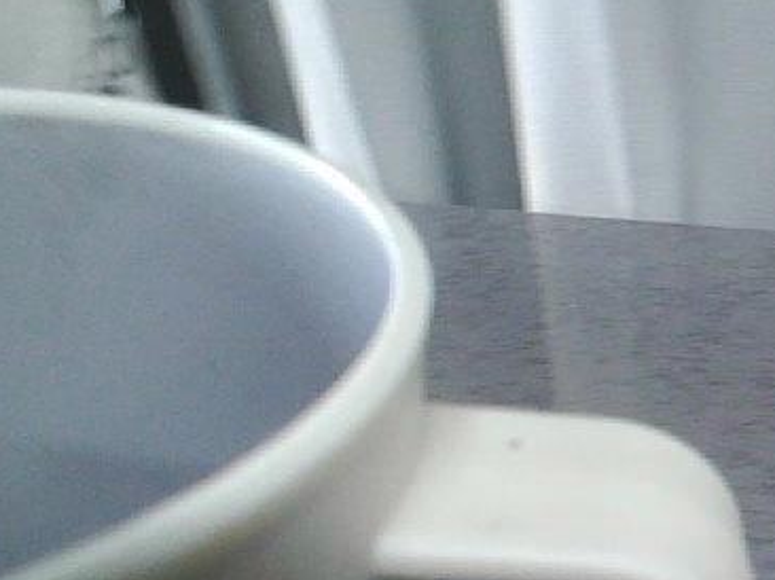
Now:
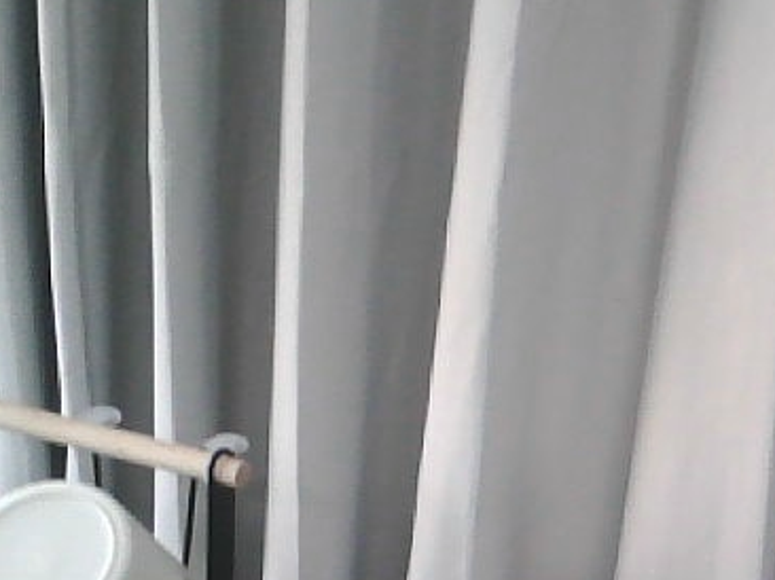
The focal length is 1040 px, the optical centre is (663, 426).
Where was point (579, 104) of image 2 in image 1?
out of view
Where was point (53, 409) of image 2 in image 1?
out of view
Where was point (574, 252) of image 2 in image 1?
out of view
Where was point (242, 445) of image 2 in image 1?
out of view
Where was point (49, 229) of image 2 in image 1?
out of view
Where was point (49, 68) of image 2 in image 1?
out of view
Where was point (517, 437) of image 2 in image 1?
out of view
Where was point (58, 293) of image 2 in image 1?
out of view
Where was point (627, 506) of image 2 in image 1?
out of view
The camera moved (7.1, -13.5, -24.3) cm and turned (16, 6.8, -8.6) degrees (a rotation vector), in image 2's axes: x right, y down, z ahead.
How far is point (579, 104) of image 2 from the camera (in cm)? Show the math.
In image 1: out of view, so can't triangulate
Depth by eye ≈ 58.5 cm
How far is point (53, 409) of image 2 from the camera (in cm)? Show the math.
In image 1: out of view, so can't triangulate
Depth by eye ≈ 70.7 cm
